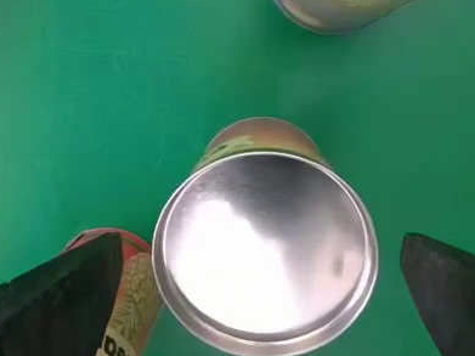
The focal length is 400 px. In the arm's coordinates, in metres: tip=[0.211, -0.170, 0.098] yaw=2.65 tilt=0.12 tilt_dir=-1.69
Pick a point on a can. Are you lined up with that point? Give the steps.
Can: at (266, 254)
Spot straight below the gripper: (263, 240)
Offset right in the image ≈ 0.001 m
Offset up in the image ≈ -0.004 m
Image right, in the arm's axes = (cos(yaw), sin(yaw)) = (cos(2.65), sin(2.65)) = (-0.882, 0.472)
Image up, in the arm's axes = (-sin(yaw), cos(yaw)) = (-0.472, -0.882)
Move = offset right × image right + offset up × image up = 0.001 × (-0.882, 0.472) + (-0.004) × (-0.472, -0.882) = (0.001, 0.004) m
Target = tip + move = (0.211, -0.170) + (0.001, 0.004) = (0.212, -0.166) m
Distance to move = √(0.001² + 0.004²) = 0.004 m
Lined up (within 0.02 m)? 0.004 < 0.02, so yes
